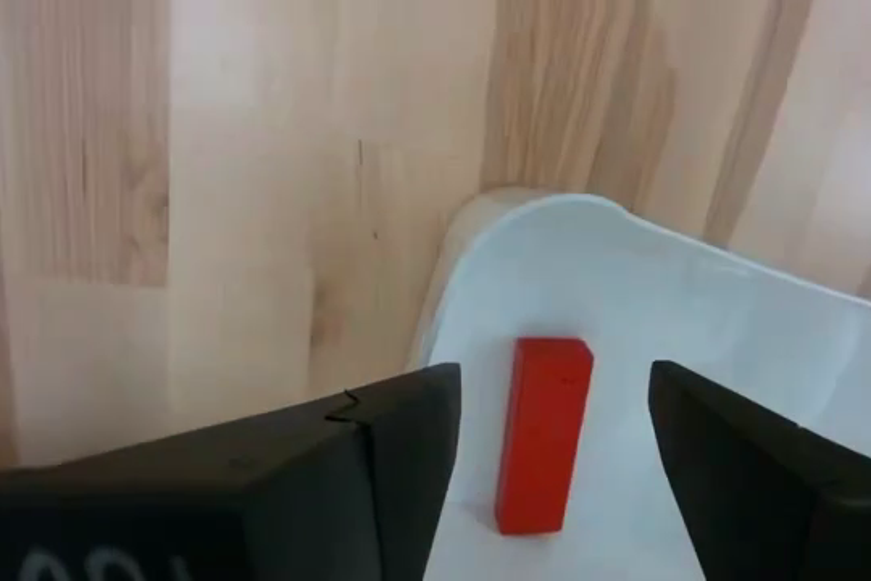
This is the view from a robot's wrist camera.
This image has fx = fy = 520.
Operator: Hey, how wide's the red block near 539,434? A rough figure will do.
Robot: around 3 cm
